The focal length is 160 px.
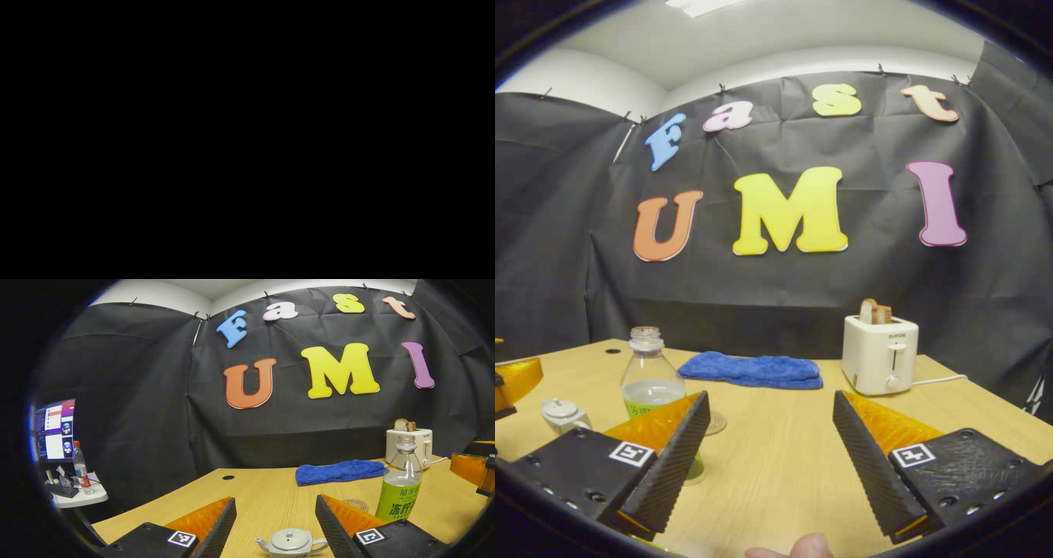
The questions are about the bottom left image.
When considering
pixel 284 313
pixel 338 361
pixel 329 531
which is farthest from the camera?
pixel 284 313

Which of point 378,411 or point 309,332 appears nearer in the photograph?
point 378,411

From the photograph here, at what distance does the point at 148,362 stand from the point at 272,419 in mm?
854

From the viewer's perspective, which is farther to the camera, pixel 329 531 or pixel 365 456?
pixel 365 456

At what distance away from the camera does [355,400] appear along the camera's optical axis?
567 mm

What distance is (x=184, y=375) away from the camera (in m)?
0.989

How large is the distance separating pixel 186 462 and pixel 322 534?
0.858 metres

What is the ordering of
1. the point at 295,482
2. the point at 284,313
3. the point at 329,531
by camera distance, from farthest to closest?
the point at 284,313 → the point at 295,482 → the point at 329,531

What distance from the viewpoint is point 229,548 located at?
0.187m

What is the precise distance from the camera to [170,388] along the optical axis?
90.6 centimetres

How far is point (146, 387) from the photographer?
79.1 centimetres

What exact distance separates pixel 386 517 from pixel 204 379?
1045 millimetres

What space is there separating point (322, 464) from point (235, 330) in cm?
106.5

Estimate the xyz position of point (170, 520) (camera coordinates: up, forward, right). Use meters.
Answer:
(-0.266, 0.280, -0.203)

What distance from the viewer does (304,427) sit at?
0.661m

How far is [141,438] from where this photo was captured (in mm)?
731

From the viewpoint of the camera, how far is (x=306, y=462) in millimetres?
648

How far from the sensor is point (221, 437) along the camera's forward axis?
0.860 metres

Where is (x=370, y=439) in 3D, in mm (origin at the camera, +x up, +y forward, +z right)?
(-88, 523, 511)

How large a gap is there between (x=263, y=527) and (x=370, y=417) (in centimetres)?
62.1

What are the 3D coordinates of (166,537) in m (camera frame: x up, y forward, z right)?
(-0.071, 0.057, -0.050)

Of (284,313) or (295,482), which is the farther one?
(284,313)

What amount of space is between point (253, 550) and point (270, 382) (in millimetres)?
758
